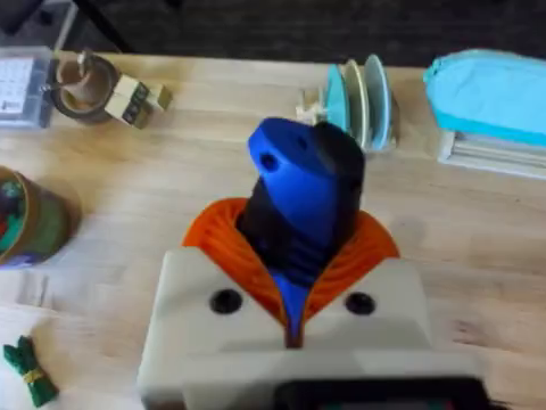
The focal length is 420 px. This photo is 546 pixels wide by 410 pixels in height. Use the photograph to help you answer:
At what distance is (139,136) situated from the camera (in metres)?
0.65

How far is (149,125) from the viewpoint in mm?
649

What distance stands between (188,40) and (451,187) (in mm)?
1476

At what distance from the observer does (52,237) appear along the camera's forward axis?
0.59 m

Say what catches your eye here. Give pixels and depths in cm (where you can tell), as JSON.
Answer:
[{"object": "screwdriver", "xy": [300, 171]}, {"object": "light blue zipped case", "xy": [528, 96], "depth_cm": 42.2}]

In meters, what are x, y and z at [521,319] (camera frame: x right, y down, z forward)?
(0.296, 0.136, 0.490)

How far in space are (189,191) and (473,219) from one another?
0.39m

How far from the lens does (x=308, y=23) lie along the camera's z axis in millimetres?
1635

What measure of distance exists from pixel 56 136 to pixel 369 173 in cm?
49.7

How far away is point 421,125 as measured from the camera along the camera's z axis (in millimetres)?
565

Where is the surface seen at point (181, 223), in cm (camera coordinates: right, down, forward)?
(-13.1, 2.7, 60.0)

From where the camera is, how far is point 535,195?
51.7 cm

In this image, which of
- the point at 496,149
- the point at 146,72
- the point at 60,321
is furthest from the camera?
the point at 146,72

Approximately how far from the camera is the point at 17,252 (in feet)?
1.77

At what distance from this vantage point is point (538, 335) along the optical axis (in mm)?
483

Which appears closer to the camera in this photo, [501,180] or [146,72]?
[501,180]

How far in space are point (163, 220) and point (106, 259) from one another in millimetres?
100
